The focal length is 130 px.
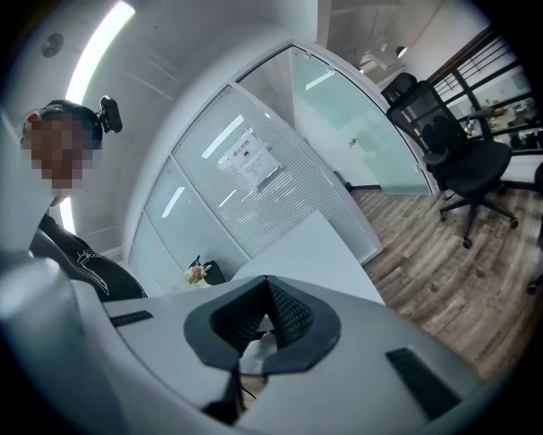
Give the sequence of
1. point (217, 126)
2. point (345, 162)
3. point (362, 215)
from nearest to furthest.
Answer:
point (362, 215) < point (217, 126) < point (345, 162)

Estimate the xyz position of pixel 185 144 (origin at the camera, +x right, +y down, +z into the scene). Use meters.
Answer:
(-1.043, -0.852, 1.284)

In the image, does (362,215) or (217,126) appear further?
(217,126)

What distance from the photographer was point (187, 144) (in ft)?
4.196

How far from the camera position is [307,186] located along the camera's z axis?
43.69 inches

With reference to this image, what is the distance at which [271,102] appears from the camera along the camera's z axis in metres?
2.820

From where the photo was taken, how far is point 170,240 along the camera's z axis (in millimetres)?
1580

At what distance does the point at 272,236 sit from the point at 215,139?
1.185 metres

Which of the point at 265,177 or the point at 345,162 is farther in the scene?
the point at 345,162

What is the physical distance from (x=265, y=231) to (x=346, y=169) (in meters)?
2.430

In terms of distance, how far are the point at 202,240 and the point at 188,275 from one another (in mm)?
732

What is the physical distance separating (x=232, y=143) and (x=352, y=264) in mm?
1363

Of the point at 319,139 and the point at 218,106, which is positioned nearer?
the point at 218,106

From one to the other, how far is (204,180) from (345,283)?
4.860 feet

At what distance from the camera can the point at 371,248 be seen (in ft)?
3.559

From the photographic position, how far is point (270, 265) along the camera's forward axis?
2.572 ft

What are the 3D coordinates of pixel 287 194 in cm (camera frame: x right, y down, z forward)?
(14.8, -18.1, 115.7)

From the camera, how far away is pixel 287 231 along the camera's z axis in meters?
1.213

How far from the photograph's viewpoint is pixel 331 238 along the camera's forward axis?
0.497 metres

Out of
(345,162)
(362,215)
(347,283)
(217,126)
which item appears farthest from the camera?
(345,162)

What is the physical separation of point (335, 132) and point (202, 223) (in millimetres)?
2482

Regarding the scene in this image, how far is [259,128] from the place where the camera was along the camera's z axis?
109.9 centimetres

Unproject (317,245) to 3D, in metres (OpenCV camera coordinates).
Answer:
(0.208, 0.135, 0.545)
